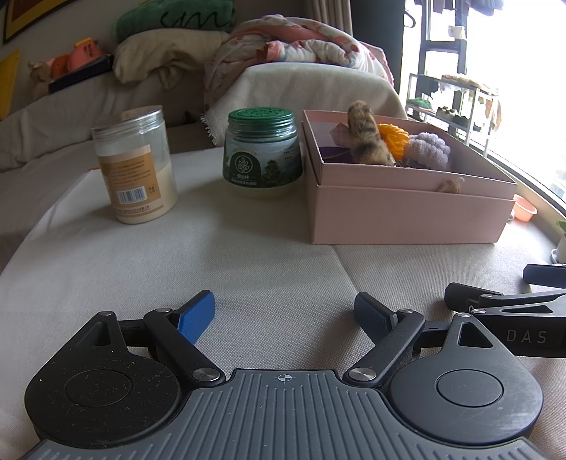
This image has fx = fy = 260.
The camera is separated from point (x=490, y=231) by 0.204 metres.
In camera coordinates, point (x=397, y=63) has a depth of 0.817 metres.
The distance from point (x=403, y=283) to point (x=382, y=331) is 0.084 metres.
Comparing point (x=403, y=283) with point (x=262, y=127), the nearer to the camera is point (x=403, y=283).
The estimated depth of point (x=420, y=155) from the camera is 0.269 metres.
